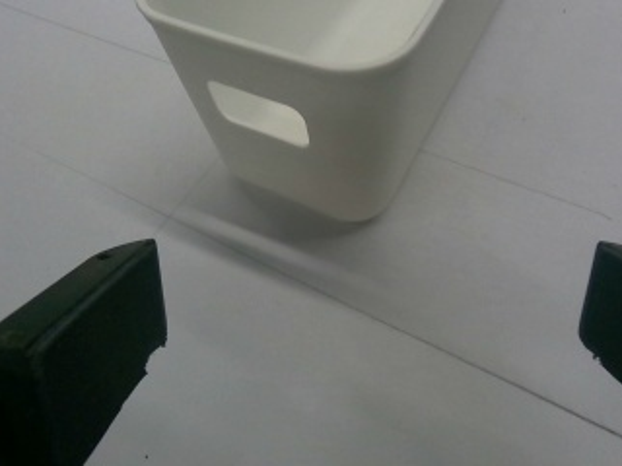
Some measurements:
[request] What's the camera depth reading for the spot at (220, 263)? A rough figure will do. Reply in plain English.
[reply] That's 0.20 meters.
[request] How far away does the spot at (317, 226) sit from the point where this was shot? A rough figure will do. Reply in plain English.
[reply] Roughly 0.20 meters.
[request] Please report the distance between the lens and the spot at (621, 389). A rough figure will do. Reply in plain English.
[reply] It's 0.15 meters away.
